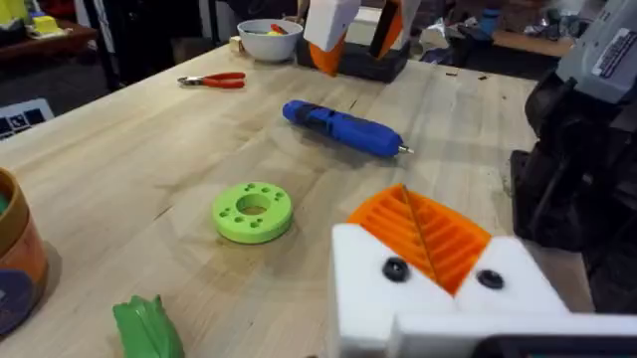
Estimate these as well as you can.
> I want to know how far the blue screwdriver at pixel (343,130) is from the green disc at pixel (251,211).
19.9 centimetres
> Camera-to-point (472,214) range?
44.6 centimetres
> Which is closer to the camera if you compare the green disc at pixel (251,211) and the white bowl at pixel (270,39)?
The green disc
